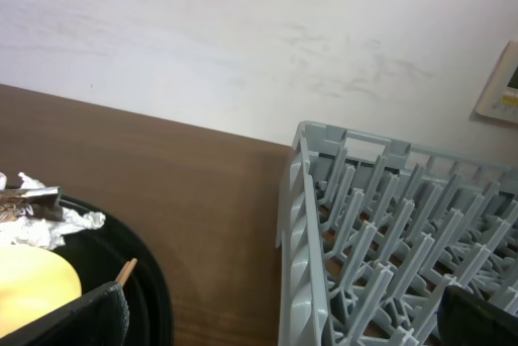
Query: How big is the gap between the gripper tips and the shallow black tray at pixel (98,249), in millimeters? Format: JSON
Result: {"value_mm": 276}
Query: how far forward must the claw go to be level with the paper at pixel (37,233)
In millimeters, please. Format: JSON
Result: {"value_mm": 174}
Query: Estimate how far the paper at pixel (37,233) sits to the left or right of the gripper tips. In millimeters, please. Format: JSON Count left as positive.
Result: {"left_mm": 221}
